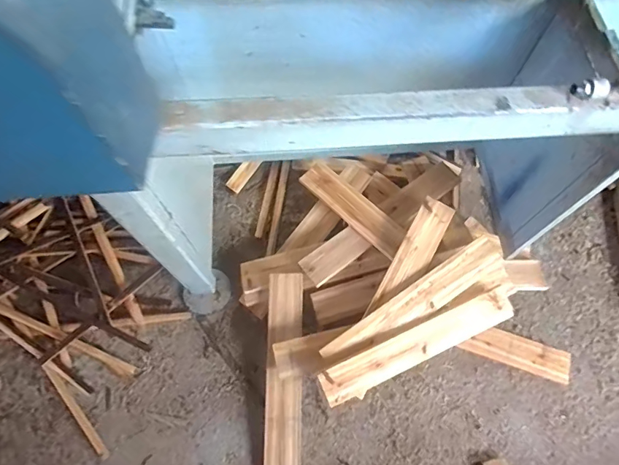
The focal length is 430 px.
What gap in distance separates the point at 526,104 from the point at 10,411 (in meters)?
1.239

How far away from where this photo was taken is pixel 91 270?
1.143 meters

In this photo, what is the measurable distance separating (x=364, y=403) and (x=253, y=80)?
80.5 cm

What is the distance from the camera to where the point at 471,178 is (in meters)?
1.329

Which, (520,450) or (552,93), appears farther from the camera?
(520,450)

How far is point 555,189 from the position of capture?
0.835 m

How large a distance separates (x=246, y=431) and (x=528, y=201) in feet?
2.801

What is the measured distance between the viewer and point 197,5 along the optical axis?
72.6 centimetres

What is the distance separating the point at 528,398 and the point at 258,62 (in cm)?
104.6

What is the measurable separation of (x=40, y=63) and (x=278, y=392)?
872 millimetres

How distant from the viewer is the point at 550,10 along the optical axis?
30.42 inches

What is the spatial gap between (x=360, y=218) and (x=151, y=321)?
592 millimetres

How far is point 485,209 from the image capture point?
1.297 m

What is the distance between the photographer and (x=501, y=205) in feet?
3.544

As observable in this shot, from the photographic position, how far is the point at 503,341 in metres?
1.118

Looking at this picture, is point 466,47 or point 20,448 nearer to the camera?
point 466,47

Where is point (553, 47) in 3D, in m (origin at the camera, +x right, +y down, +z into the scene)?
(0.493, -0.372, 0.805)

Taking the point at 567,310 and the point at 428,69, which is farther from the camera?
the point at 567,310

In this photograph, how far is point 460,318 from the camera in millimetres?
992

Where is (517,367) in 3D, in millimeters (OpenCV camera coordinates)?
(557, 358, 1099)

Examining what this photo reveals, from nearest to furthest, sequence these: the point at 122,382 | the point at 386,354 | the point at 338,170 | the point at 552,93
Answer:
the point at 552,93 < the point at 386,354 < the point at 122,382 < the point at 338,170

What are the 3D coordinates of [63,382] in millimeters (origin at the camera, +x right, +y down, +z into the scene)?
(-578, 353, 1095)

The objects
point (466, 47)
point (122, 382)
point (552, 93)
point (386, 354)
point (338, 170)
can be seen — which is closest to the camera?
point (552, 93)
